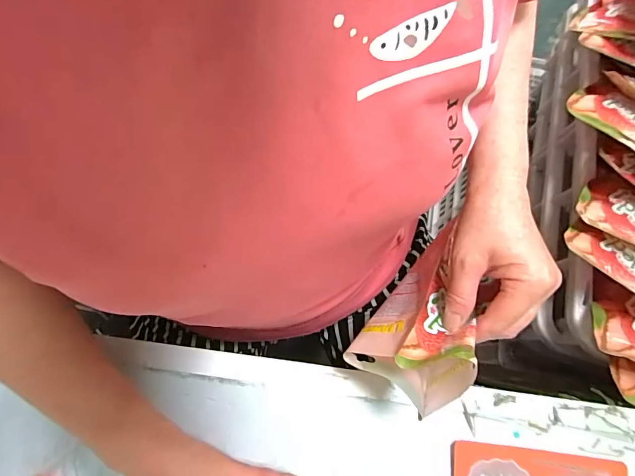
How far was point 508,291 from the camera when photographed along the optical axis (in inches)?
11.48

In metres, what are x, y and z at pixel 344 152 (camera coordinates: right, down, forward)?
(0.014, -0.046, 0.206)

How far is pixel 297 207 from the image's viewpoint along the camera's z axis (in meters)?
0.22

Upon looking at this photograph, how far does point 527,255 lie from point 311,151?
18.8 cm

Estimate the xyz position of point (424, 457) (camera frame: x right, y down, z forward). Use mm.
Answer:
(99, 206, 370)

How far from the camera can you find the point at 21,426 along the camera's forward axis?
34.6 centimetres

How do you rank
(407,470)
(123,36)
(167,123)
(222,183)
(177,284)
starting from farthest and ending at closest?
(407,470)
(177,284)
(222,183)
(167,123)
(123,36)

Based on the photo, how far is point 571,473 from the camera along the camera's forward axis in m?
0.37

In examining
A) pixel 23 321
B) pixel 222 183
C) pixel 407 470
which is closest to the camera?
pixel 222 183

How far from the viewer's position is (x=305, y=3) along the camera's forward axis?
0.15 meters

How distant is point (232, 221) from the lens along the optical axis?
204mm

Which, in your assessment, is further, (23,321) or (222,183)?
(23,321)

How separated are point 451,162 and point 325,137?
8.6 cm

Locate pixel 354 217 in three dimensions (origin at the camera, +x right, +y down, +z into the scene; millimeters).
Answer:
(22, -13, 239)

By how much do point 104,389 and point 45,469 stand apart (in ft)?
0.40

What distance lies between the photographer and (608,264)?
0.44 metres

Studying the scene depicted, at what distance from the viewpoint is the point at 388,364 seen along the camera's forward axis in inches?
12.48

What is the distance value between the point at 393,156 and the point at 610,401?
381 mm

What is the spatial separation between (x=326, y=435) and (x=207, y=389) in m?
0.12

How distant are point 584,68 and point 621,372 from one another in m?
0.43

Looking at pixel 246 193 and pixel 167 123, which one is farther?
pixel 246 193

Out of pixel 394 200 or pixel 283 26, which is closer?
pixel 283 26

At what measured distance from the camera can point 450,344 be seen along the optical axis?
29.8 centimetres
